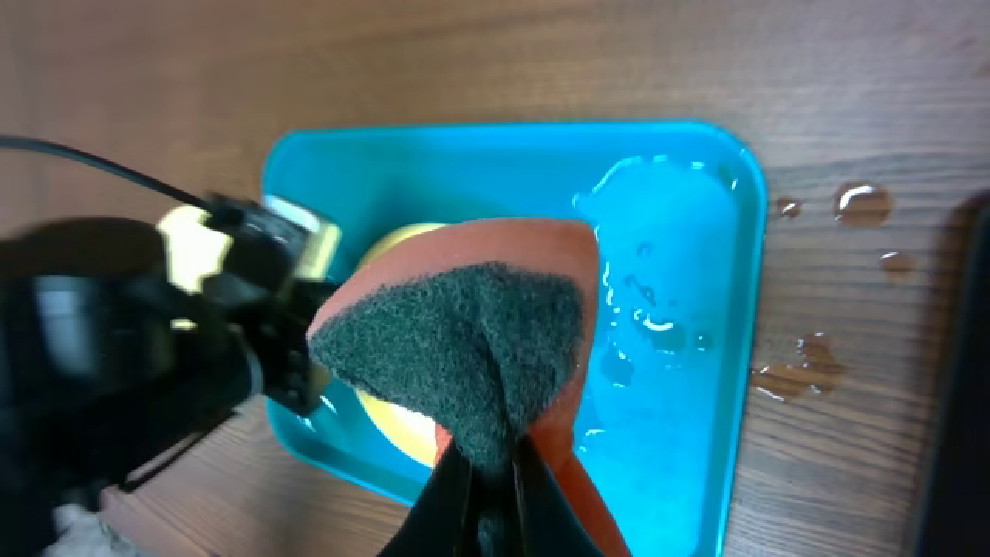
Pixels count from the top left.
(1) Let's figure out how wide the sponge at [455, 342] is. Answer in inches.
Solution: about 1.4 inches
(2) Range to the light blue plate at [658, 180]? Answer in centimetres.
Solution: about 30.6 centimetres
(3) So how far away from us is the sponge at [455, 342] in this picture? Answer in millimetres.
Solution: about 88 millimetres
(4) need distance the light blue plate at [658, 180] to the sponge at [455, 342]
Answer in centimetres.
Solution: about 25.4 centimetres
